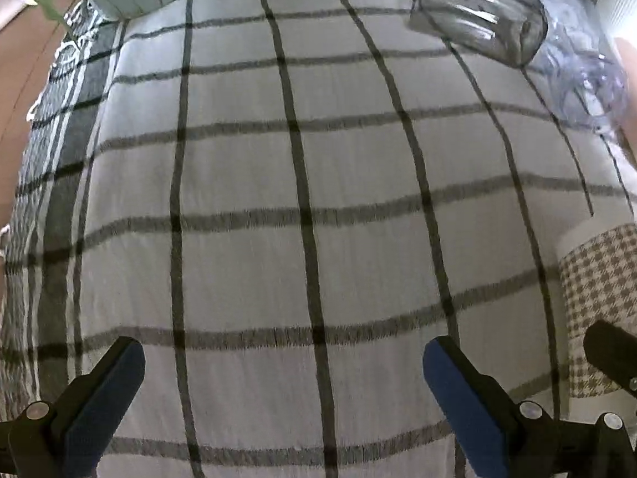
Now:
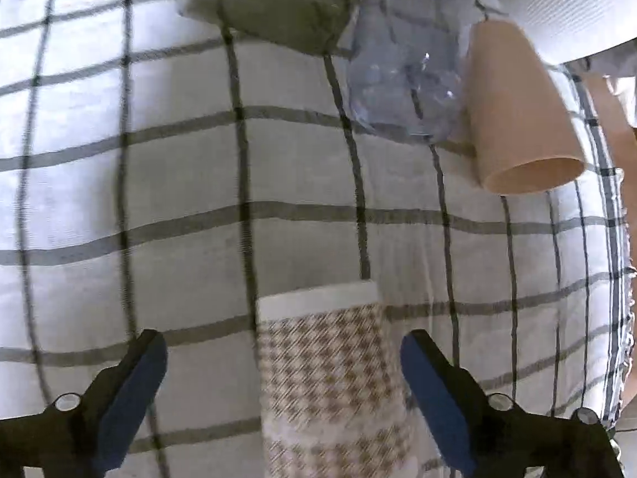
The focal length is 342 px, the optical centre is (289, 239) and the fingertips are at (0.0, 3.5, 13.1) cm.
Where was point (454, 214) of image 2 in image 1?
[629, 191]
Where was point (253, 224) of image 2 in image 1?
[523, 191]
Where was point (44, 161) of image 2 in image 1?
[316, 127]
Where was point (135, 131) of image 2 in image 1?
[409, 110]
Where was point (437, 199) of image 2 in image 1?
[618, 180]
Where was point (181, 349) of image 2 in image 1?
[485, 306]
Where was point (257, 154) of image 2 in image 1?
[512, 138]
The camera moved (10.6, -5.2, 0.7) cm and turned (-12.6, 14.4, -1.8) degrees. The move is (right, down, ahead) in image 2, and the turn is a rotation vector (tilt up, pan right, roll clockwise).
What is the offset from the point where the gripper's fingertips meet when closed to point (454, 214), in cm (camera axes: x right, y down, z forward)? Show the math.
In image 1: (629, 191)
Lens distortion: too large to triangulate
Estimated depth: about 19.1 cm
Right of the camera: about 10.1 cm
Down from the camera: about -1.5 cm
From the fingertips = (right, down, depth) - fingertips = (10.1, -1.5, 19.1) - (0.0, 3.5, 13.1) = (10.1, -5.0, 6.0) cm
Between the fingers? no
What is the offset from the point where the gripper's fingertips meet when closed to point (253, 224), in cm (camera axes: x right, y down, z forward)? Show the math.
In image 1: (523, 191)
Lens distortion: too large to triangulate
Estimated depth: about 16.5 cm
Right of the camera = (x - centre x) * depth / focal length = (253 - 289) * 16.5 / 342 = -1.7 cm
Down from the camera = (y - centre y) * depth / focal length = (224 - 239) * 16.5 / 342 = -0.7 cm
From the fingertips = (right, down, depth) - fingertips = (-1.7, -0.7, 16.5) - (0.0, 3.5, 13.1) = (-1.7, -4.2, 3.4) cm
Between the fingers? no
